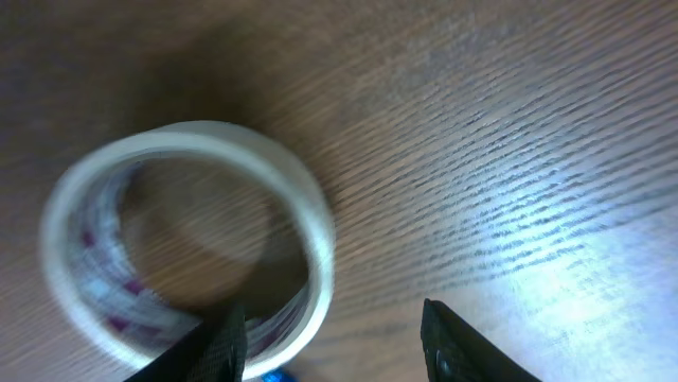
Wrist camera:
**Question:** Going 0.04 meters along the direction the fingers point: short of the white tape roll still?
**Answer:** No

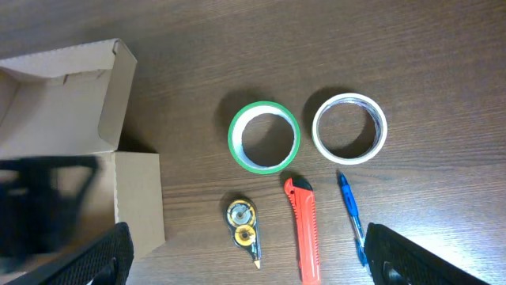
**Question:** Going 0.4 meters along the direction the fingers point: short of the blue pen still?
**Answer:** No

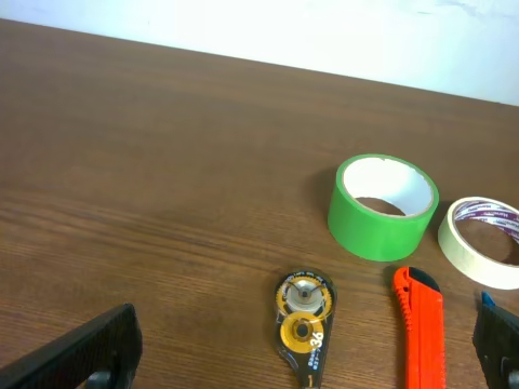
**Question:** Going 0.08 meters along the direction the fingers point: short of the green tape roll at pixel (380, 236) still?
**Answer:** Yes

